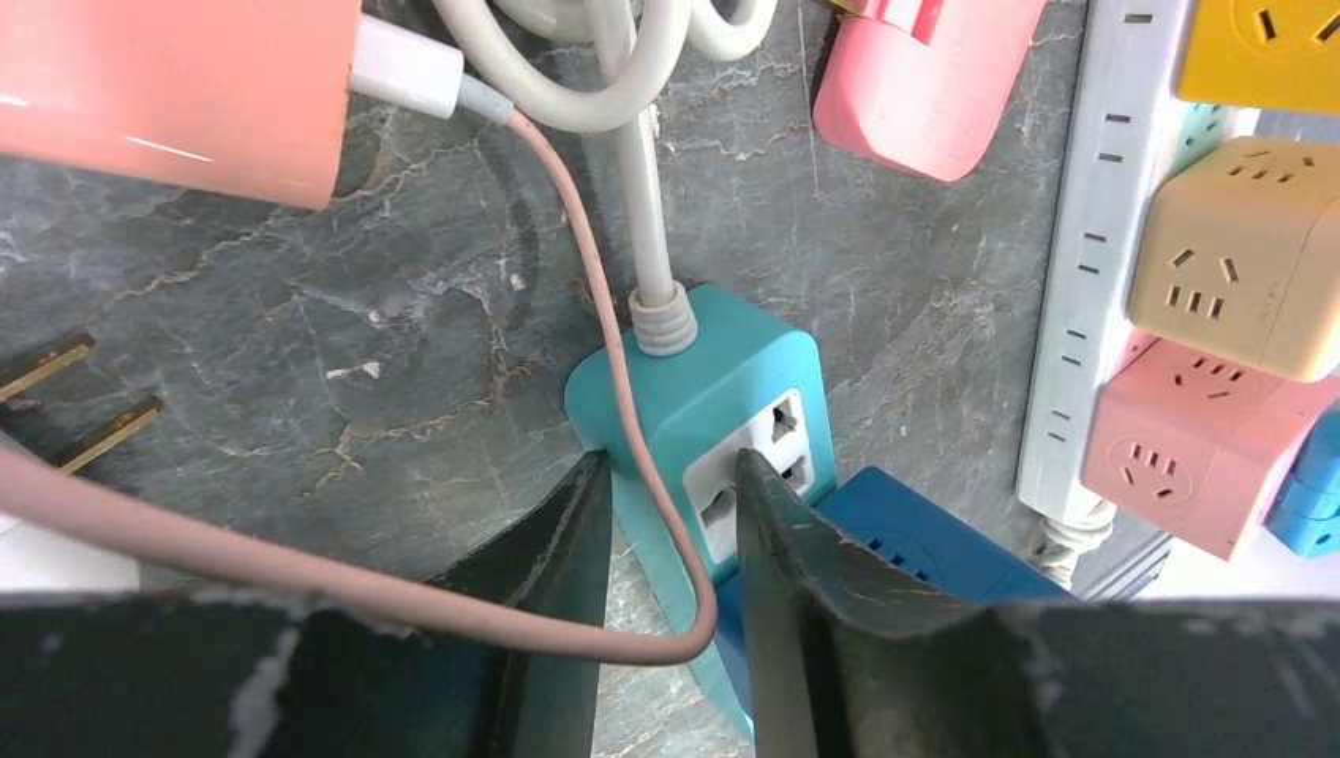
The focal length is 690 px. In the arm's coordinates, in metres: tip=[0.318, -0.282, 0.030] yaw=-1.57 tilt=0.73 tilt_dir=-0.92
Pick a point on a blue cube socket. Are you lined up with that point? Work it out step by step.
Blue cube socket: at (741, 382)
Where the gripper would land if lowered vertically: (671, 466)
Gap right in the image: about 0.012 m
Gap up in the image: about 0.021 m
Image right, in the arm's axes = (cos(yaw), sin(yaw)) = (cos(-1.57), sin(-1.57)) = (0.001, -1.000)
Image up, in the arm's axes = (-sin(yaw), cos(yaw)) = (1.000, 0.001)
Move = gap right * image right + gap up * image up = 0.012 * (0.001, -1.000) + 0.021 * (1.000, 0.001) = (0.021, -0.012) m
New position = tip + move = (0.318, -0.282) + (0.021, -0.012) = (0.339, -0.294) m
Distance to move = sqrt(0.021^2 + (-0.012)^2) = 0.024 m
Lined up (within 0.02 m)? 0.024 >= 0.02, so no
